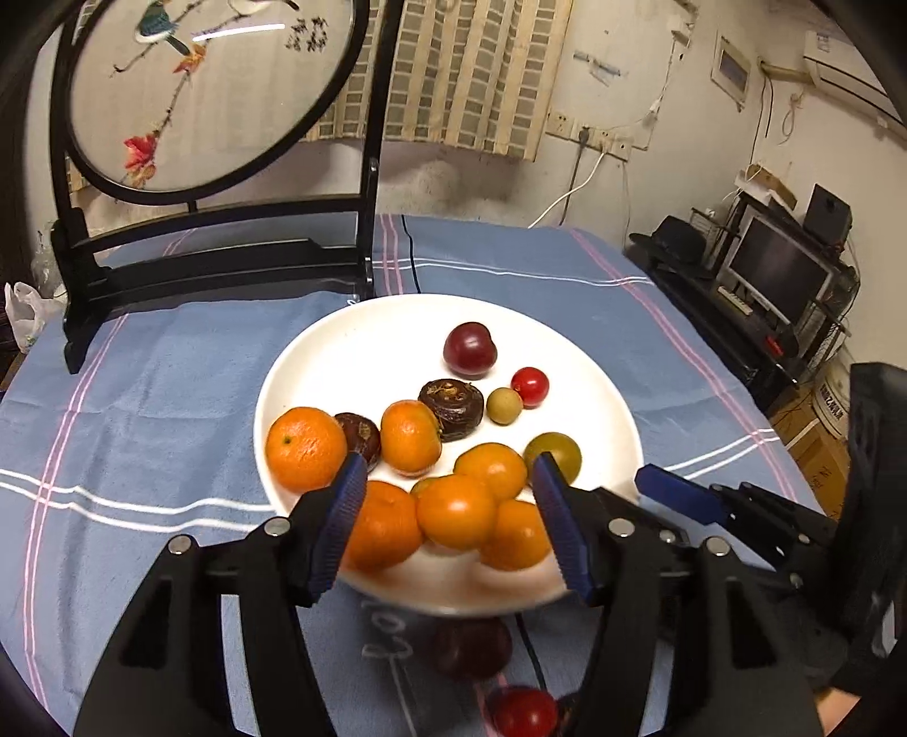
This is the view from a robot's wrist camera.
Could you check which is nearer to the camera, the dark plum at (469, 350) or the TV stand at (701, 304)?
The nearer one is the dark plum.
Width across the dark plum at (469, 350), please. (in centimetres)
Maybe 4.0cm.
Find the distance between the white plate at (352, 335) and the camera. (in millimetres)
It's 265mm away.
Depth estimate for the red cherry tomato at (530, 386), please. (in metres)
Roughly 0.248m.
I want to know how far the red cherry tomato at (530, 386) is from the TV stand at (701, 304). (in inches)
approx 38.1in
